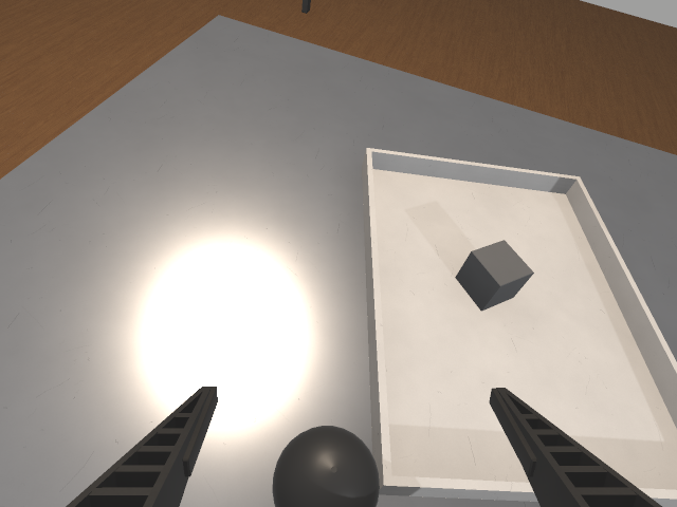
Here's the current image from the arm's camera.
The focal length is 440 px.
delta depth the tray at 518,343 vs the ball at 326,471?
12.9 cm more distance.
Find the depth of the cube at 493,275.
It's 33.0 cm away.
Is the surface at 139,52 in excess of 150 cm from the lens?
yep
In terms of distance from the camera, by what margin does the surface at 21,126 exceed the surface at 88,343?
About 139.0 cm further away.
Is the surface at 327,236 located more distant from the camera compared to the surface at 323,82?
nope
